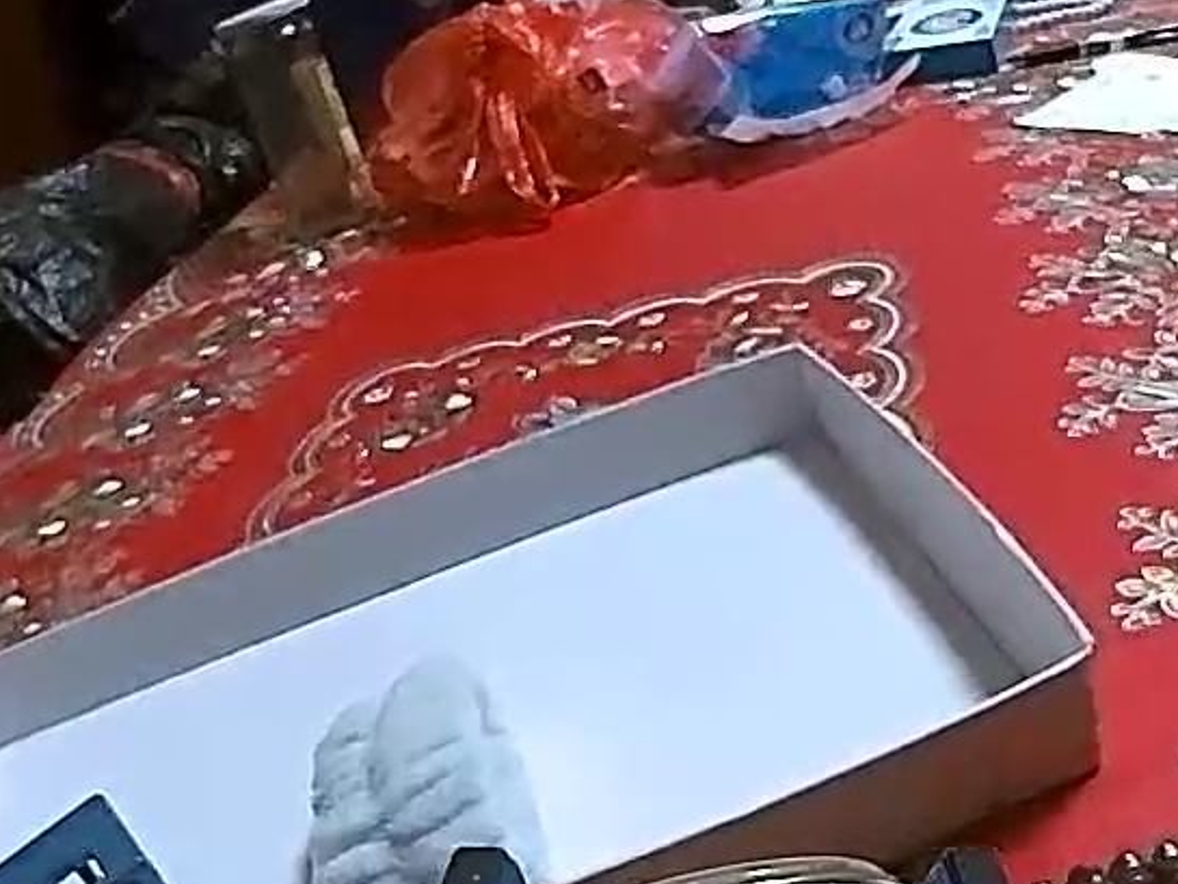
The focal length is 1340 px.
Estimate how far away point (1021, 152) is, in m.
0.69
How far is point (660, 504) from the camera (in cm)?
46.0
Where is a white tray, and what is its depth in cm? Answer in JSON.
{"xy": [742, 619], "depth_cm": 39.1}
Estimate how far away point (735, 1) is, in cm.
102.1
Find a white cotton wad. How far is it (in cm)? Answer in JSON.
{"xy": [418, 774], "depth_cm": 29.4}
